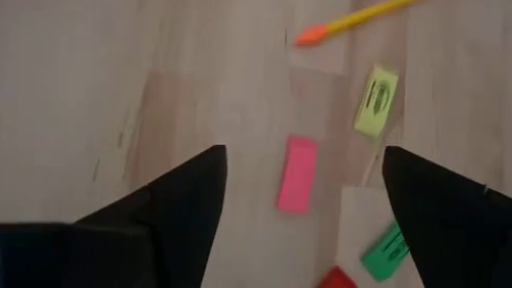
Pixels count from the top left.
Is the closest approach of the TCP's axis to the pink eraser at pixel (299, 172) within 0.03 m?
no
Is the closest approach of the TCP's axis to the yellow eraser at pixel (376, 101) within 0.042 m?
no
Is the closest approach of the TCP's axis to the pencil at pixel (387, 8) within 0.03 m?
no
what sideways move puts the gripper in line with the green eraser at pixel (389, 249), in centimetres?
6.4 cm right
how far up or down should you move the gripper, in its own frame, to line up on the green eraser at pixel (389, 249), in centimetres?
11.6 cm down
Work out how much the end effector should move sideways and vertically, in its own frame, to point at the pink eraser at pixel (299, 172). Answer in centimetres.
0.2 cm right, then 6.3 cm down
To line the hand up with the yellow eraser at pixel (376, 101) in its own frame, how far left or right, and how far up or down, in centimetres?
6.0 cm right, then 2.4 cm down
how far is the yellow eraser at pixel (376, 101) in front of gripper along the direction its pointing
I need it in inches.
5.3 in
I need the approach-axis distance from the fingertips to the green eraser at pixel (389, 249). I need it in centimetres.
8.5 cm
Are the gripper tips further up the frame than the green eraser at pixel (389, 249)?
yes
